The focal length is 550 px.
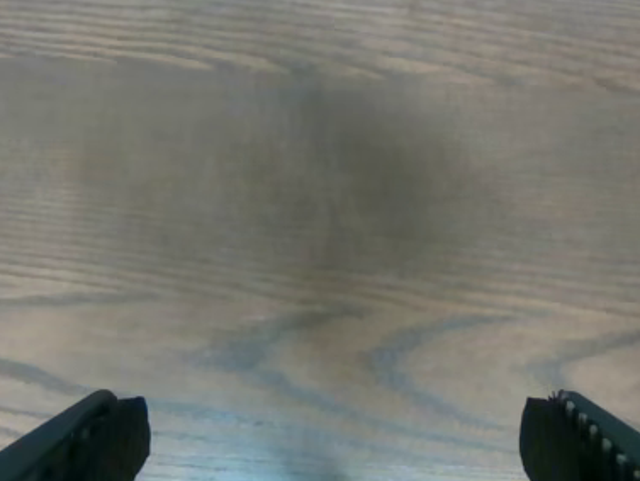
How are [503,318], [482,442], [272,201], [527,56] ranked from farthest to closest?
[527,56]
[272,201]
[503,318]
[482,442]

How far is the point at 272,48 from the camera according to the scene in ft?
1.441

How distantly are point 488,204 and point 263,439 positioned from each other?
0.222 m

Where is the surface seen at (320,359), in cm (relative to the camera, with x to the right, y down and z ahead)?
(0.0, 7.8, 36.5)

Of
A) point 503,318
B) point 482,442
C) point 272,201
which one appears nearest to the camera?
point 482,442

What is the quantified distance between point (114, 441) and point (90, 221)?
1.090 ft

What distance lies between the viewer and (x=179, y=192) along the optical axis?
0.402 metres

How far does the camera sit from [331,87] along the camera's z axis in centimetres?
42.7

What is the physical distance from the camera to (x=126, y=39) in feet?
1.454

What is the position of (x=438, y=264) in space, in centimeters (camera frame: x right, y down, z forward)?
(8.3, 1.6, 38.3)

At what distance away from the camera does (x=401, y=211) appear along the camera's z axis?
39.5cm

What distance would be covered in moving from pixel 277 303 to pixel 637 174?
11.11 inches

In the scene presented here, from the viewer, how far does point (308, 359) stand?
1.199 ft

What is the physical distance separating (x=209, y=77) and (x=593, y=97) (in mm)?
301

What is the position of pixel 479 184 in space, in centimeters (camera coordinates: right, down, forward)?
(11.7, -4.1, 40.1)

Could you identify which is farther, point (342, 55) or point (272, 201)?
point (342, 55)

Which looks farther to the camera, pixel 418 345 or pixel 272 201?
pixel 272 201

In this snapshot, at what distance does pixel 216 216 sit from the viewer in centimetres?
39.6

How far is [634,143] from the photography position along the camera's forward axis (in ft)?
1.342

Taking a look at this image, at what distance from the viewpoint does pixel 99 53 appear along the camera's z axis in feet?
1.442

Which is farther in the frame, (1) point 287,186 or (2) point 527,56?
(2) point 527,56

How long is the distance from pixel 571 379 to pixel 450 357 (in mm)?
80

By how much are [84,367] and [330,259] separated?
17.7cm
